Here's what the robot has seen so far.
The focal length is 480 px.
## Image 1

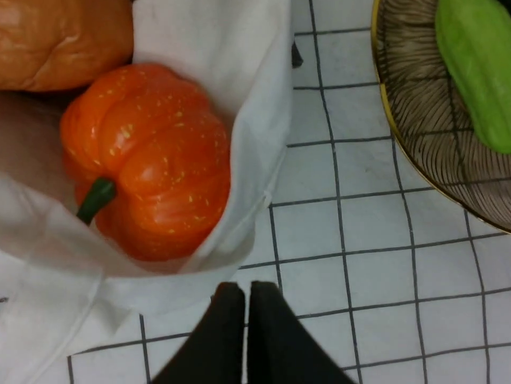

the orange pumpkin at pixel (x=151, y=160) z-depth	17 cm
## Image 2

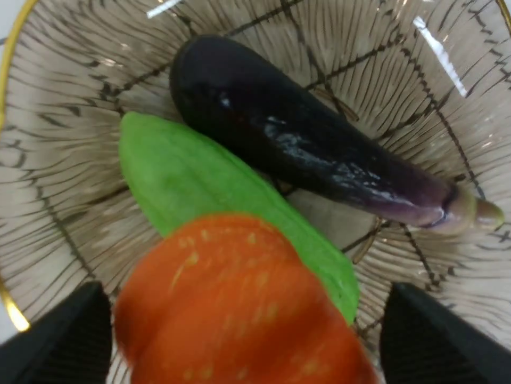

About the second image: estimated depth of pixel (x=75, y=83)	19 cm
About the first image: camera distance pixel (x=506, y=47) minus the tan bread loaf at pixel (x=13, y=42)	14 cm
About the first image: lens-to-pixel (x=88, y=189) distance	19 cm
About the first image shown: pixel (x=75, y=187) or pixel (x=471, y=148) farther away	pixel (x=471, y=148)
